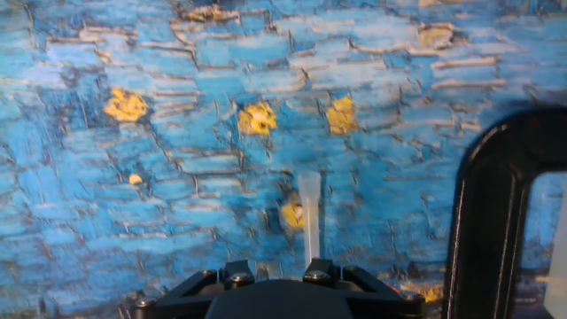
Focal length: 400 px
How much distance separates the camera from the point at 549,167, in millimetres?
263 millimetres
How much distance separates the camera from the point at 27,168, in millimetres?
260 millimetres
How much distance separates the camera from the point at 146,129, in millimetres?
256 millimetres
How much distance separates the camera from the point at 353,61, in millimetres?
248 millimetres
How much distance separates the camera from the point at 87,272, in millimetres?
287 millimetres
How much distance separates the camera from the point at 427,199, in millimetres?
281 millimetres
